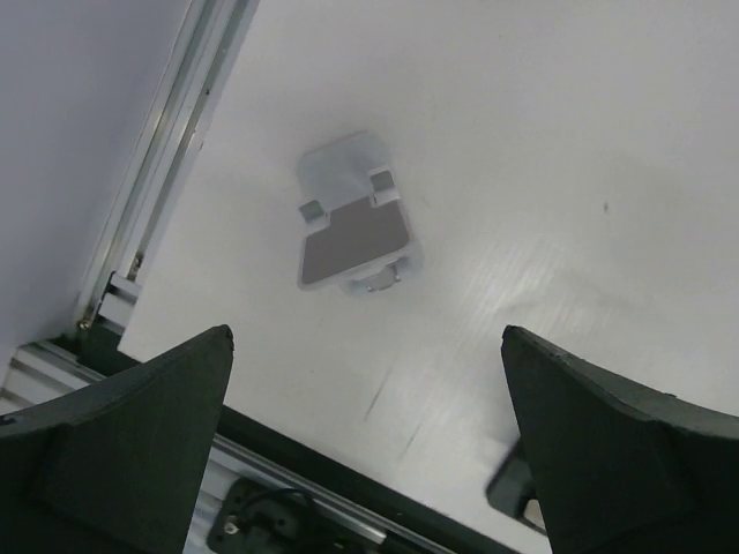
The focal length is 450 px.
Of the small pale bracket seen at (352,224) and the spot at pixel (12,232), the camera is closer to the small pale bracket seen at (352,224).
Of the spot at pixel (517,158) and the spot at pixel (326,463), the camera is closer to the spot at pixel (517,158).
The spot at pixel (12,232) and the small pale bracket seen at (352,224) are 25 cm apart.
